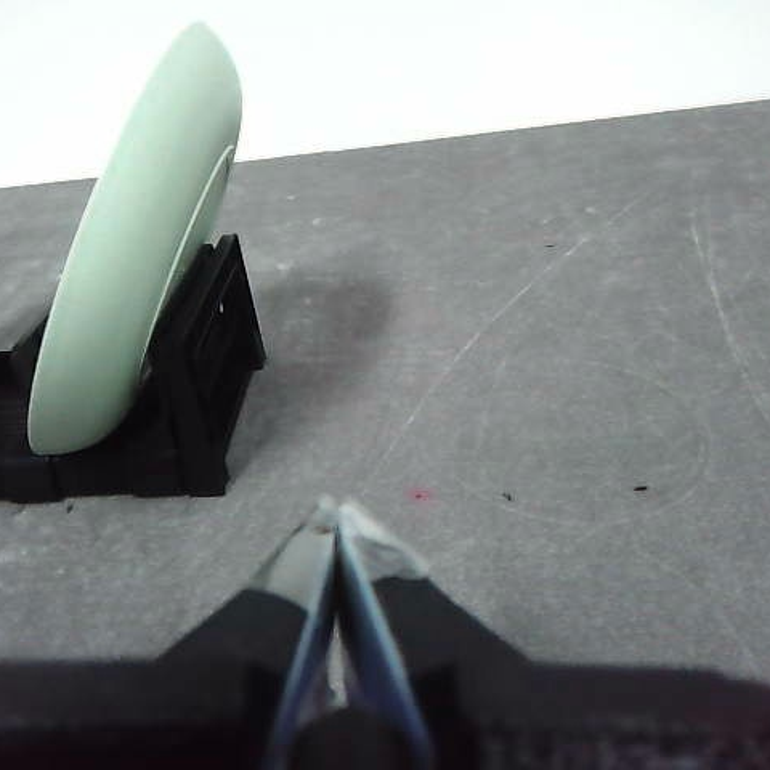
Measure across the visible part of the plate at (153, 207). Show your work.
Real size: about 17.6 cm
Opposite edges: (41, 453), (225, 50)
Apparent size = sqrt((225 - 41)^2 + (453 - 50)^2) = 443 px
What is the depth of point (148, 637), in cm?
26.4
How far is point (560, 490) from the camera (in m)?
0.296
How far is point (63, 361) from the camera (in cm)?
24.4
